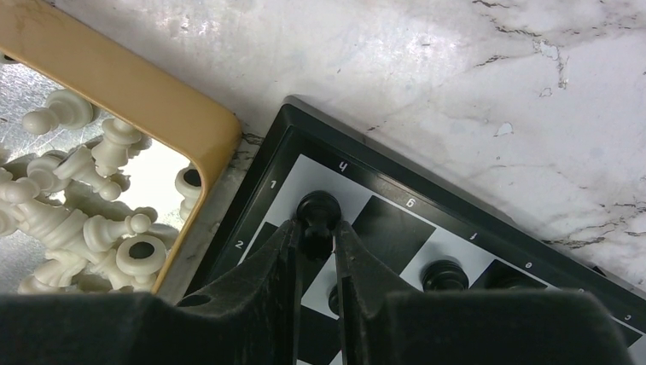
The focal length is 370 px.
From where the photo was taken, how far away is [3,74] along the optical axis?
14.1cm

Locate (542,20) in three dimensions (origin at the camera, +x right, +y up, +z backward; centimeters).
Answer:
(8.2, 6.1, -13.5)

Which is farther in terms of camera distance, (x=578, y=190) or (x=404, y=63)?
(x=578, y=190)

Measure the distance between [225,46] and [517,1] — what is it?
110 millimetres

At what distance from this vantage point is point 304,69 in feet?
0.47

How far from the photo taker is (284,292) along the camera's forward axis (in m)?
0.10

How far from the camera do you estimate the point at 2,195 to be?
14.4 cm

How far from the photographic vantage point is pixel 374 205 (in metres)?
0.15

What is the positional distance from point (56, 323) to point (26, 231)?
0.534ft

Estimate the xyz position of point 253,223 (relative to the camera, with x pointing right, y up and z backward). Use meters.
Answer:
(-0.028, -0.017, -0.152)

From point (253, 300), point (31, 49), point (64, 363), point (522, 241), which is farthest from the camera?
point (522, 241)

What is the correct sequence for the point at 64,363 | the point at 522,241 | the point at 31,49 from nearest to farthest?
the point at 64,363, the point at 31,49, the point at 522,241

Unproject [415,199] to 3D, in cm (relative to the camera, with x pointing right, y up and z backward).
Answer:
(3.7, -0.7, -14.7)

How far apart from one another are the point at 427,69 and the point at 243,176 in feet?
0.29

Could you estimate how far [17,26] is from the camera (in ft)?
0.35

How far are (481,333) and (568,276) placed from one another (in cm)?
16.6

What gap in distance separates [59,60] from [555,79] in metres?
0.17

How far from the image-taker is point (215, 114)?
5.44 inches

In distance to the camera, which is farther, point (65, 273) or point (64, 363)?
point (65, 273)

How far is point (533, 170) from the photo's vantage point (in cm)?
16.0

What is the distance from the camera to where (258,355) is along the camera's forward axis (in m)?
0.07

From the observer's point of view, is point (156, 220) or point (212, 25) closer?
point (212, 25)

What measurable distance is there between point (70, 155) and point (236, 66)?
75 mm
